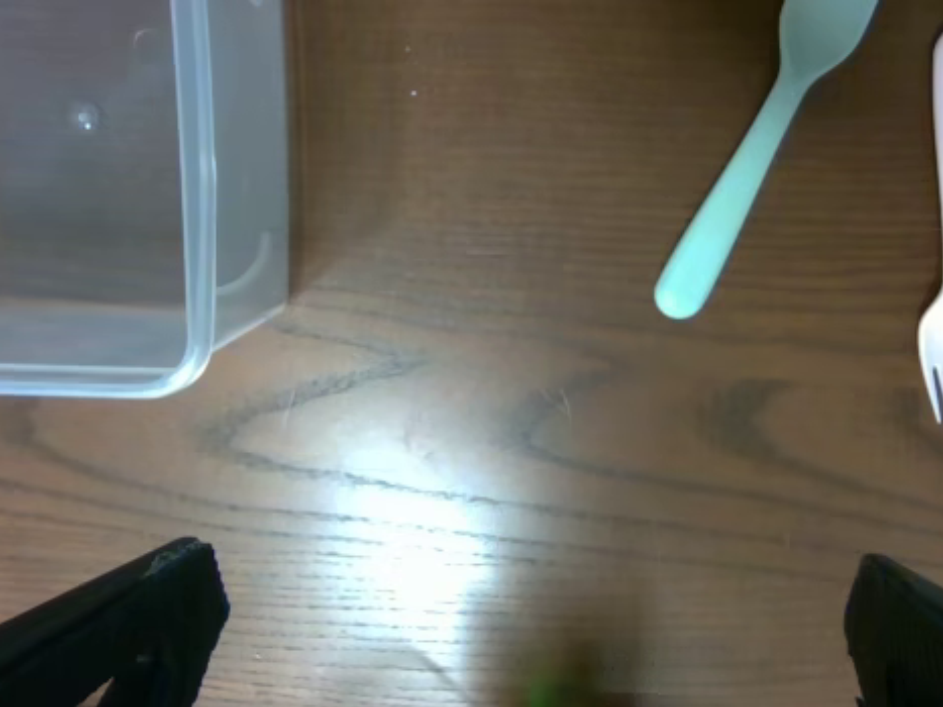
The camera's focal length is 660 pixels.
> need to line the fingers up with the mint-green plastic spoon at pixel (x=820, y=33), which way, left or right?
right
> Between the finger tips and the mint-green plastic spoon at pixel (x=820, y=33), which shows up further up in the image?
the mint-green plastic spoon at pixel (x=820, y=33)
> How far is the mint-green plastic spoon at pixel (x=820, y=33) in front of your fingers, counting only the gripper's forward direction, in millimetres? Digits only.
209
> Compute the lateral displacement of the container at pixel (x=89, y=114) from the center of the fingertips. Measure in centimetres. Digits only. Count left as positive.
+18.4
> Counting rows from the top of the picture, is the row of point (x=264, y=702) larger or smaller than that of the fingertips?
larger
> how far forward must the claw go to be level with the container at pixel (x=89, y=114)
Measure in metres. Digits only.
0.217
